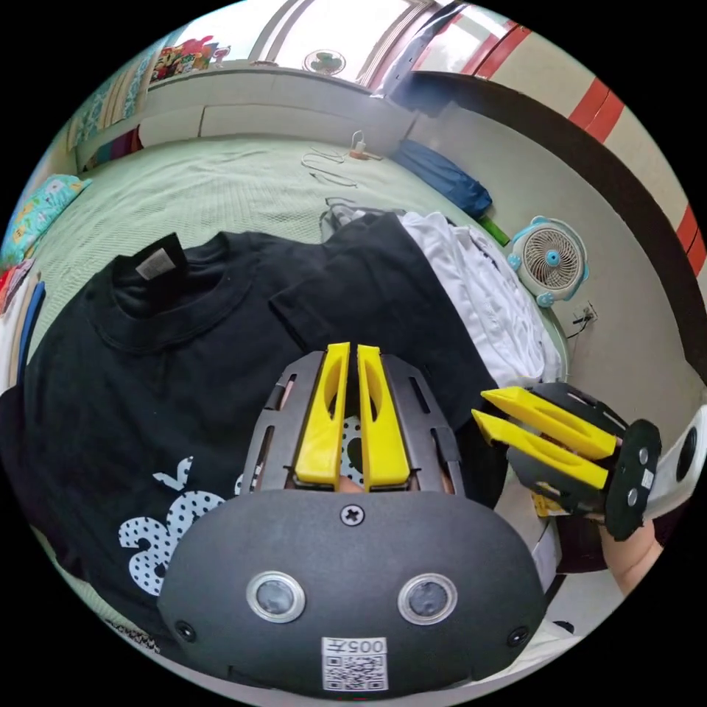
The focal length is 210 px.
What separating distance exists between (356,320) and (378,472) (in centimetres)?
18.1

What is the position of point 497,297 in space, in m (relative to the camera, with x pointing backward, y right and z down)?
(-0.286, 0.231, -0.100)

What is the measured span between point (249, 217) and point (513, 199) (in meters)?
1.39

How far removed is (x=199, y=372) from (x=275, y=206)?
34.4 centimetres

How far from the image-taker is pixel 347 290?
0.790ft

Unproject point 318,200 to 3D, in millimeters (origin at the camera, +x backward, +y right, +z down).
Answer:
(-376, -85, -348)

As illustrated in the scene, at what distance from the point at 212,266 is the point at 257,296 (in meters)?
0.08

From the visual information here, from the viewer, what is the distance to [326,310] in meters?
0.24

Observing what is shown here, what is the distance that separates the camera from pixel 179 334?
16.8cm

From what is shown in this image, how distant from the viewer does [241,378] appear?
7.14 inches

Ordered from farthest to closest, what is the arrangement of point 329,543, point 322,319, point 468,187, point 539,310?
point 468,187
point 539,310
point 322,319
point 329,543

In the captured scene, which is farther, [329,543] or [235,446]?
[235,446]

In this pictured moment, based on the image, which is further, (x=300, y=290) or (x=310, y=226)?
(x=310, y=226)

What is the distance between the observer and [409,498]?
0.164ft

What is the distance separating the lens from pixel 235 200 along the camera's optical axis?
298 millimetres

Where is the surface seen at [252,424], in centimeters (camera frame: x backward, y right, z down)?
(-16.8, -9.5, 6.0)

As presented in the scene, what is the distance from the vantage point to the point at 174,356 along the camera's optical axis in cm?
15.9

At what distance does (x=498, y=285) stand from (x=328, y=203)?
337 mm

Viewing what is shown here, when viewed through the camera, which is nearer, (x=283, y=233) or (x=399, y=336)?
(x=399, y=336)

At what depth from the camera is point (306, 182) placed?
0.43m

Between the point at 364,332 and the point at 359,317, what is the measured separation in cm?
2.0

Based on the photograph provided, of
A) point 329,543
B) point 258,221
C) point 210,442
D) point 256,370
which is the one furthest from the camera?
point 258,221

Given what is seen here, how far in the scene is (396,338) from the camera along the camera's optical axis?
21.3cm
